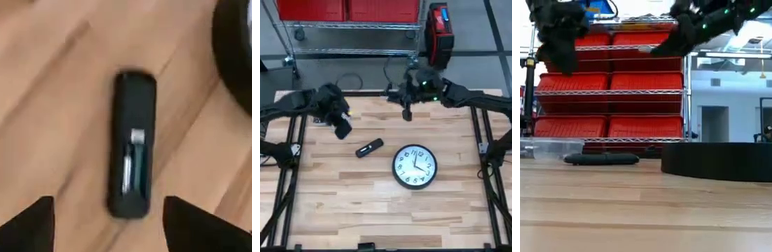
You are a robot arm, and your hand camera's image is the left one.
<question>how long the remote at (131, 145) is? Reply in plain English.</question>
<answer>The estimated length of the remote at (131, 145) is 15 cm.</answer>
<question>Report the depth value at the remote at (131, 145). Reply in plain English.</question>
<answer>The image puts the remote at (131, 145) at a depth of 31 cm.</answer>
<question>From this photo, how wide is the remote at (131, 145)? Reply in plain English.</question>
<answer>The breadth of the remote at (131, 145) is about 4 cm.</answer>
